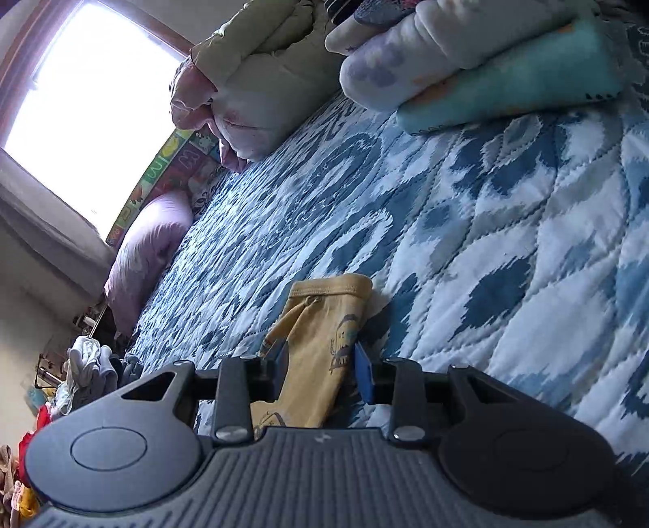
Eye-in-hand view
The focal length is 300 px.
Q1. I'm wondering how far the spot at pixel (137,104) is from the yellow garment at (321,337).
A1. approx. 191.0 centimetres

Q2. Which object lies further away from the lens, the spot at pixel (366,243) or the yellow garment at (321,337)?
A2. the spot at pixel (366,243)

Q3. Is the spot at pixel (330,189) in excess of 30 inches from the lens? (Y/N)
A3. N

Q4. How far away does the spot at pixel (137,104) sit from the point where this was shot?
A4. approx. 133.3 centimetres

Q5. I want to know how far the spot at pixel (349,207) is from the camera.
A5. approx. 24.4 centimetres

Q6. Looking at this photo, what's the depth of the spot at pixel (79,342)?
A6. approx. 51.1 centimetres

